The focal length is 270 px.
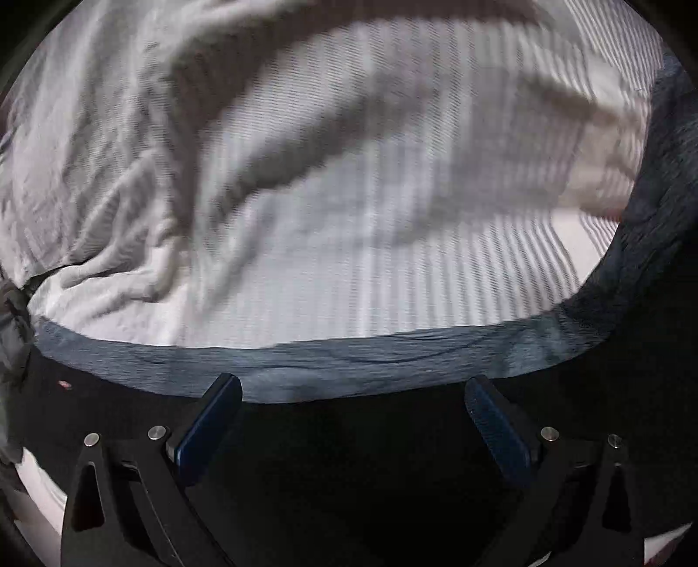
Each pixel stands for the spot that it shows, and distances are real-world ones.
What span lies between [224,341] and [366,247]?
0.445ft

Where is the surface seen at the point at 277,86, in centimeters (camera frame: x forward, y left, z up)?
(12.4, 4.5, 12.7)

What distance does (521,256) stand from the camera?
20.2 cm

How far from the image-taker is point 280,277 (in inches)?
7.97

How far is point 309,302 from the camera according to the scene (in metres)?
0.200

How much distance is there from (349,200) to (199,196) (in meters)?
0.114

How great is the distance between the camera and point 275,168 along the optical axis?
16.1cm

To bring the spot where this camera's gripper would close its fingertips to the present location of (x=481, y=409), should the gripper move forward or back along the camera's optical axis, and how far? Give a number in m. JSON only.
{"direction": "back", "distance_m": 0.042}

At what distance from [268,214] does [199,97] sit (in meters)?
0.105

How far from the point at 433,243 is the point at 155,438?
0.688 feet

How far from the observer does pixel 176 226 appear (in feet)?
0.625

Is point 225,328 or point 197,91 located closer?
point 197,91

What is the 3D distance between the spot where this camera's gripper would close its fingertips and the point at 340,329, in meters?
0.062

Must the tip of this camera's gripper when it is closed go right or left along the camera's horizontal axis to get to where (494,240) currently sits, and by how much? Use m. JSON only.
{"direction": "right", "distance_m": 0.124}

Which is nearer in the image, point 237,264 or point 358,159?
point 358,159

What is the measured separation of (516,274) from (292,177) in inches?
7.55

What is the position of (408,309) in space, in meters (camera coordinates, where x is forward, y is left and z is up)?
(0.192, -0.042, -0.011)

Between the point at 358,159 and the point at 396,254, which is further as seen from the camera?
the point at 396,254

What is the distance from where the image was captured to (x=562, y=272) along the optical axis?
0.631 ft

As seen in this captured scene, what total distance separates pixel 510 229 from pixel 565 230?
81 millimetres

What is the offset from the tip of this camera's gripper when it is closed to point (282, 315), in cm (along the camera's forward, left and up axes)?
(6.9, 5.2, 1.9)

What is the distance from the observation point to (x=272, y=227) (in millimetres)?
190

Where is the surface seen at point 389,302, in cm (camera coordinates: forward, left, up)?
(19.5, -2.8, -0.6)

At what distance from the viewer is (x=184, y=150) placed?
153 mm

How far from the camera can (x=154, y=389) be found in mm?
177
